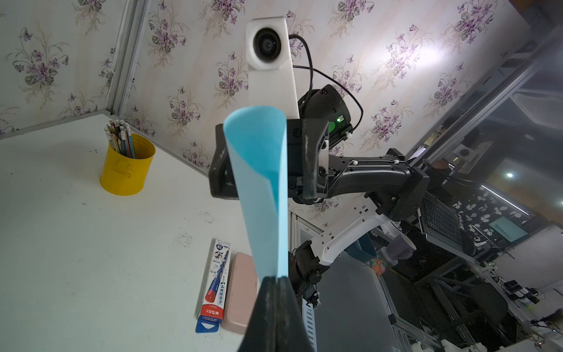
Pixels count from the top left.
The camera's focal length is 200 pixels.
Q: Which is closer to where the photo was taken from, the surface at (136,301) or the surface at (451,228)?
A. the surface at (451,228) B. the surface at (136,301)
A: B
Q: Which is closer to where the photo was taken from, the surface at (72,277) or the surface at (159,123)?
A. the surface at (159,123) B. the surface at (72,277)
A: B
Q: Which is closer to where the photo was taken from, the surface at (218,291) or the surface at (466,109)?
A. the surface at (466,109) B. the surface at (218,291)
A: B
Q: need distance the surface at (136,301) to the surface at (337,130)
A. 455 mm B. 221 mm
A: A
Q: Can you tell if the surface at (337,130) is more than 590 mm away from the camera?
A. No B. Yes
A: A
